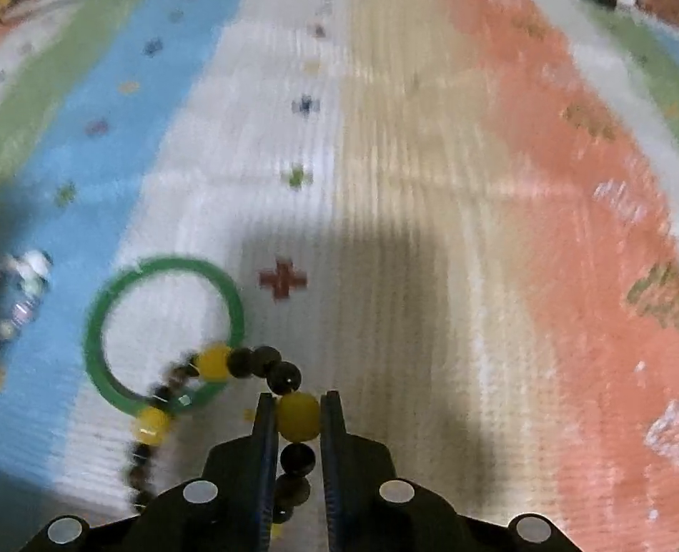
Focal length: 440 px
Please report the distance between the lens and the surface at 236,271.
(A) 18.6 cm
(B) 29.8 cm
-> A
Please report the distance between the lens and the surface at 213,186.
(A) 97.9 cm
(B) 10.0 cm
(C) 45.7 cm
(D) 21.3 cm
-> D
Please report the distance between the lens and the surface at 53,452.
(A) 8.0 cm
(B) 14.2 cm
-> B
Please report the distance between the lens and the surface at 429,418.
(A) 10.8 cm
(B) 15.3 cm
-> B
Please report the distance between the lens and the surface at 246,420.
(A) 15.2 cm
(B) 7.0 cm
-> A
